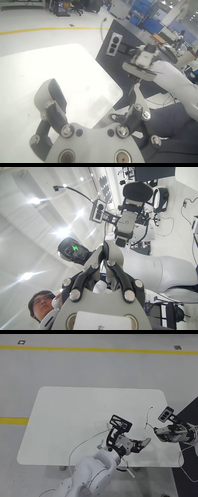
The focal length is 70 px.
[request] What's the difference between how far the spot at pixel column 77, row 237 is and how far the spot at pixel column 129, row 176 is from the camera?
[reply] about 1.52 meters
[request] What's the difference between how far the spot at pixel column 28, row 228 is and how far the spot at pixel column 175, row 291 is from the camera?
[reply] about 2.38 meters
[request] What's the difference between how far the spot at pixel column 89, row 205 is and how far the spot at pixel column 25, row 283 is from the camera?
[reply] about 2.19 meters
